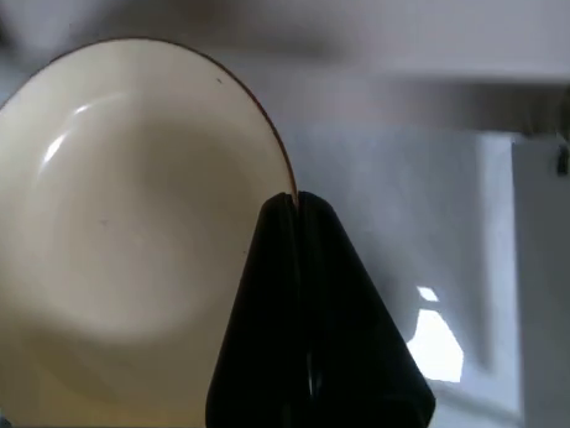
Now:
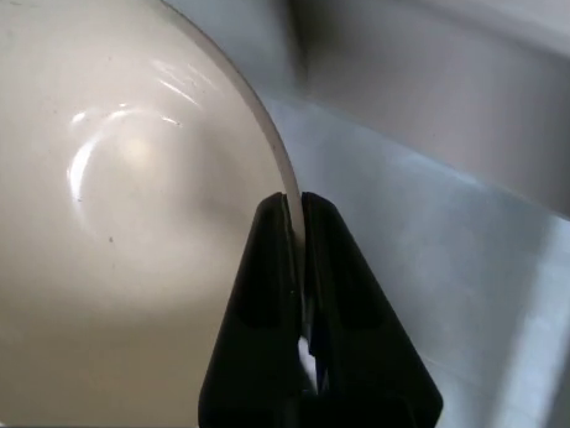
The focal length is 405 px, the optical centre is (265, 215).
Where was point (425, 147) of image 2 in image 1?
[345, 117]
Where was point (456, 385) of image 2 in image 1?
[463, 308]
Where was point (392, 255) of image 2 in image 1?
[363, 214]
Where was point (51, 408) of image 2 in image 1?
out of view
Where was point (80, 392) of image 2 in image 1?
out of view
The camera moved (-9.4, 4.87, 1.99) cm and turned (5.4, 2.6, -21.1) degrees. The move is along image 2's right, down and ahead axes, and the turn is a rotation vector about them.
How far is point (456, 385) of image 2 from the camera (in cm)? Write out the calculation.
Match in image 1: (463, 308)
Lens distortion: small
Corrected for the turn = (463, 308) rotated by (-5.4, -2.6, 21.1) degrees = (393, 410)
Shift in x = 393 - 456 = -63 px
Pixels from centre = 393 - 265 = 128 px
Depth = (focal length * move right - pixels from centre * move ahead) / shift = (405 * (-9.4) - 128 * 1.99) / (-63) = (-3807 - 254.72) / (-63) = -4061.72 / (-63) = 64.5 cm
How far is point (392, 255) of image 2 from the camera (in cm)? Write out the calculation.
Match in image 1: (363, 214)
Lens distortion: small
Corrected for the turn = (363, 214) rotated by (-5.4, -2.6, 21.1) degrees = (332, 283)
Shift in x = 332 - 392 = -60 px
Pixels from centre = 332 - 265 = 67 px
Depth = (focal length * move right - pixels from centre * move ahead) / shift = (405 * (-9.4) - 67 * 1.99) / (-60) = (-3807 - 133.33) / (-60) = -3940.33 / (-60) = 65.7 cm
